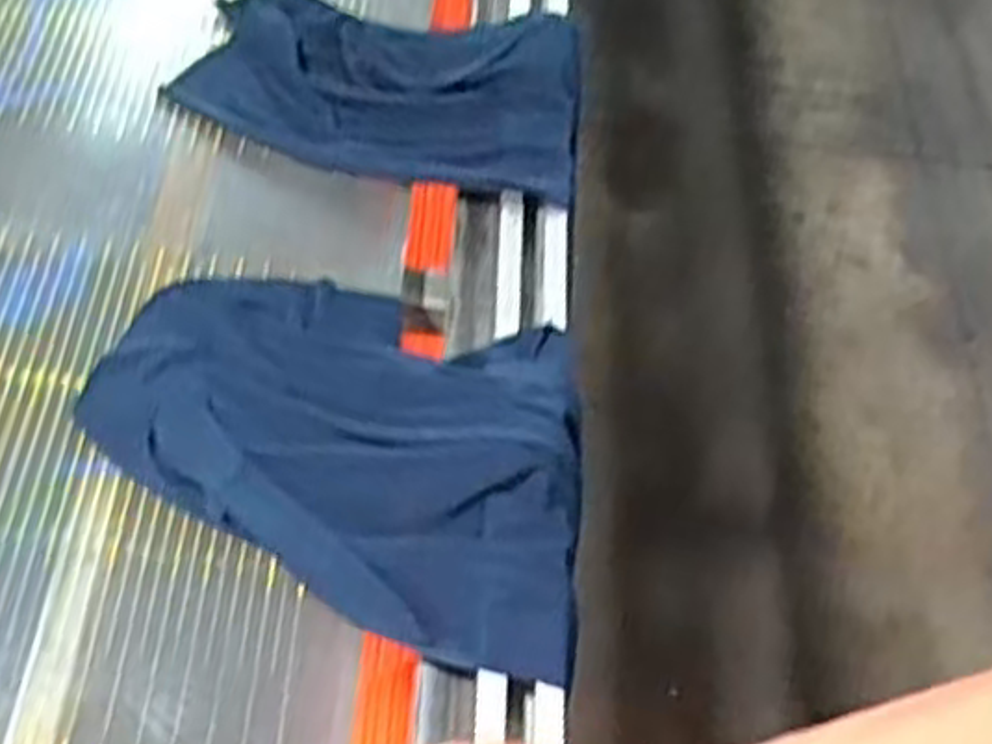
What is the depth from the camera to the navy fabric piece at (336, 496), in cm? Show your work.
Opposite edges: (73, 408), (579, 516)
Physical span across the view ≈ 34.2 cm
Span in the image = √((579 − 73)² + (516 − 408)²) = 517 px
Focal length ≈ 1250 px
Depth = focal length × physical span / span in the image = 1250 × 34.2 / 517 = 82.7 cm
